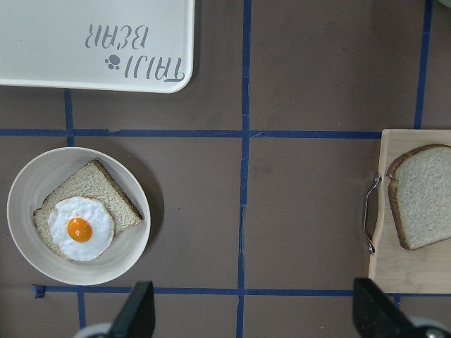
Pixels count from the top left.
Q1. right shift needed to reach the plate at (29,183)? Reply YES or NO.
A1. NO

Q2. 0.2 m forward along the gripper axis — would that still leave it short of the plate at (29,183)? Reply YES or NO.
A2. YES

